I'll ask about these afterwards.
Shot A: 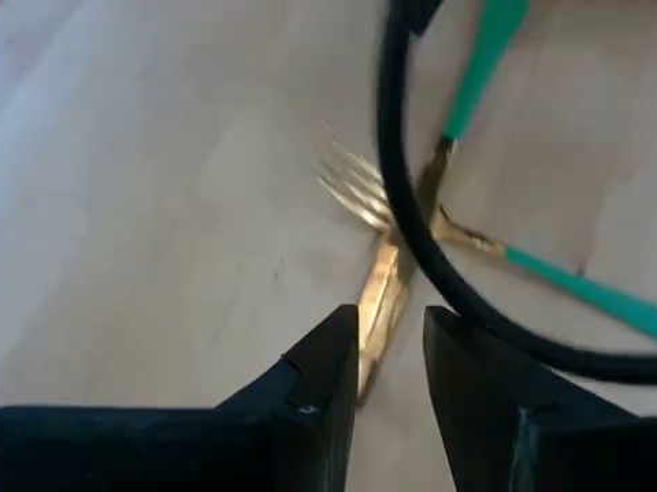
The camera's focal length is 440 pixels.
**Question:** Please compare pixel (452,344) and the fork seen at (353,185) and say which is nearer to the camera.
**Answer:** Pixel (452,344).

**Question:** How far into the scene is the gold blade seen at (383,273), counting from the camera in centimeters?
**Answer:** 20.5cm.

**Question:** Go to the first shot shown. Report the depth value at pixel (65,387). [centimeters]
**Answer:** 20.6cm.

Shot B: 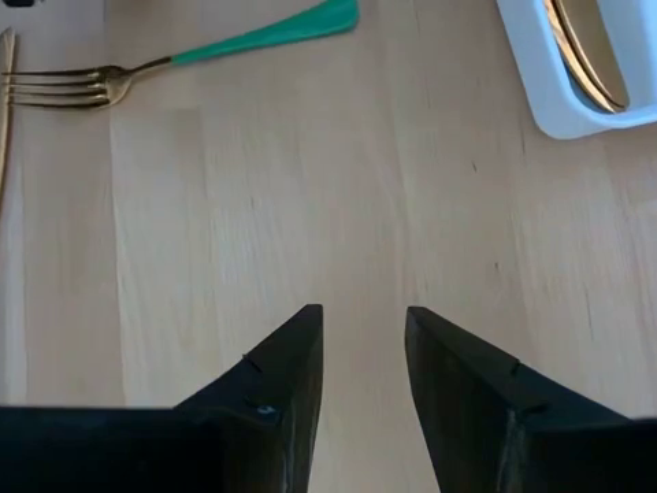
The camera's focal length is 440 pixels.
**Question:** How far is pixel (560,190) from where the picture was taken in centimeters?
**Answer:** 20.7cm.

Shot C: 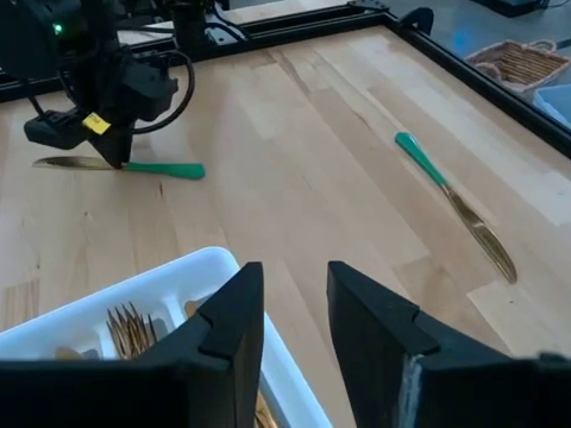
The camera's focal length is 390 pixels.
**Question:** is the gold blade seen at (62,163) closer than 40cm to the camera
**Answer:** Nope.

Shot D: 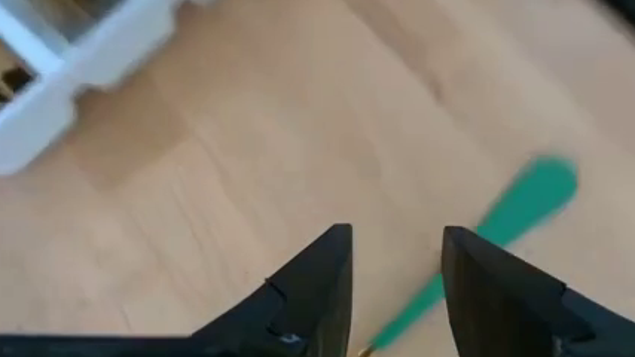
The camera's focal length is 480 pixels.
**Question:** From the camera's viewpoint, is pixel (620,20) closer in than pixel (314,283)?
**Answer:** Nope.

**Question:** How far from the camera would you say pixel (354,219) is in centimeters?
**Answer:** 20.5cm.

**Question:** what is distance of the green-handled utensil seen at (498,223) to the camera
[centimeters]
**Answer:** 20.2cm.

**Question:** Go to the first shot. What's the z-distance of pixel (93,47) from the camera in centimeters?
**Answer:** 27.6cm.

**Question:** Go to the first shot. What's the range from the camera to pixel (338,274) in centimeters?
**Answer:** 20.8cm.

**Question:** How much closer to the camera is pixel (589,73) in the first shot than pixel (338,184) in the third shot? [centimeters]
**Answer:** 23.5cm.

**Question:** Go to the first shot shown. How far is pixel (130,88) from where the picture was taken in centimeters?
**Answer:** 26.1cm.

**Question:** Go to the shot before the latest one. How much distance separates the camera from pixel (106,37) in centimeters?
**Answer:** 36.7cm.

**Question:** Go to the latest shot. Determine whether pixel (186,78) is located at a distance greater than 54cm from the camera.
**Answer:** Nope.

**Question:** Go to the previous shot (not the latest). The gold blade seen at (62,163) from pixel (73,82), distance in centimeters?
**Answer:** 15.7cm.

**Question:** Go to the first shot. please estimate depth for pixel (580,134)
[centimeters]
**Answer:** 21.7cm.

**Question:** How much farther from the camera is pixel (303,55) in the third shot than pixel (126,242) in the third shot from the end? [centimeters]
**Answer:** 47.4cm.

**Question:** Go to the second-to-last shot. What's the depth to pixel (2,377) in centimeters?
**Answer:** 3.2cm.

